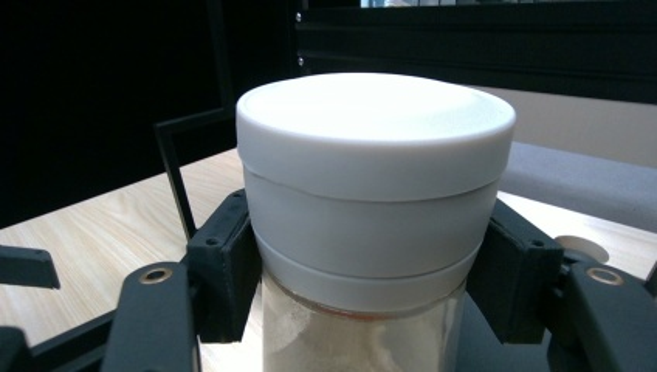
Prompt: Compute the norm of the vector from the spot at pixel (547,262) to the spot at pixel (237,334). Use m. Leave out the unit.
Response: 0.068

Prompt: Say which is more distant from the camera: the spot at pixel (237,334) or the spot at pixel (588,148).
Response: spot at pixel (588,148)

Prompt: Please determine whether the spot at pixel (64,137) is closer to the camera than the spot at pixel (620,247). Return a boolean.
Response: False

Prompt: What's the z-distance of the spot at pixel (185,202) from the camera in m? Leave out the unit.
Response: 0.344

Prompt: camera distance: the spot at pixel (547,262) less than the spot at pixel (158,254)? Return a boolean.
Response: True

